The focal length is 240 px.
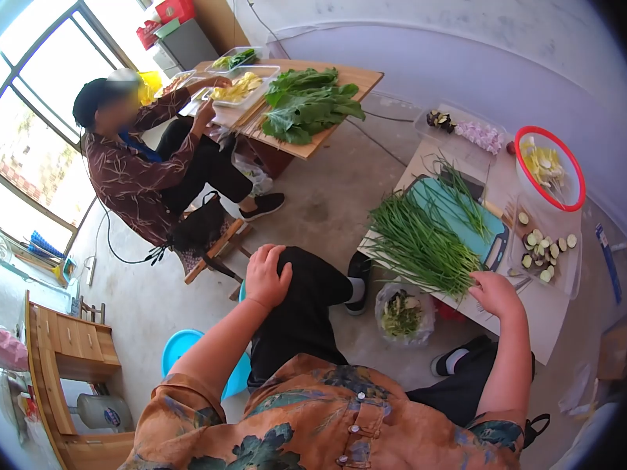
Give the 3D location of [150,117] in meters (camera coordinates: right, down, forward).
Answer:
(-0.722, -0.525, 0.799)

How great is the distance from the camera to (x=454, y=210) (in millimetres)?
670

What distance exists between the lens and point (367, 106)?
50.35 inches

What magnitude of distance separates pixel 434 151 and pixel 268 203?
796 millimetres

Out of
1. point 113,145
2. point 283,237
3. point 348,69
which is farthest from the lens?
point 283,237

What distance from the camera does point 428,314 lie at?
773 mm

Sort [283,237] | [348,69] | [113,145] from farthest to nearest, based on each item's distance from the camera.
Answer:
[283,237]
[348,69]
[113,145]

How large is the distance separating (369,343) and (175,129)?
1.324m

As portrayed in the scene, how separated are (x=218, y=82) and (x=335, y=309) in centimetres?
114.6

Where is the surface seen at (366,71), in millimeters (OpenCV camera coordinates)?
(223, -642, 781)

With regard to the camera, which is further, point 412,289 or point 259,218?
point 259,218

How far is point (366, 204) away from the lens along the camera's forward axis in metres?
1.077

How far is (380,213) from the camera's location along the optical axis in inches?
28.81

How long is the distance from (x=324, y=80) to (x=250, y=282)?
0.740 meters

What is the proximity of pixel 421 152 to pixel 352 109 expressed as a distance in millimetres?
300

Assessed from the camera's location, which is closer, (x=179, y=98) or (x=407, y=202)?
(x=407, y=202)

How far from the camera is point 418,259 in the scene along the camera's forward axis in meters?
0.650

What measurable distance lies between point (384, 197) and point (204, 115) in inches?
29.26

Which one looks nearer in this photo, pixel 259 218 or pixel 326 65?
pixel 326 65

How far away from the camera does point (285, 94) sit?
2.239 feet

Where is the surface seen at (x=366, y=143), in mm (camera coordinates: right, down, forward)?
(296, -491, 1224)

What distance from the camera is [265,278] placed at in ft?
1.585

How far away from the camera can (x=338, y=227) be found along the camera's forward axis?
1.082 m
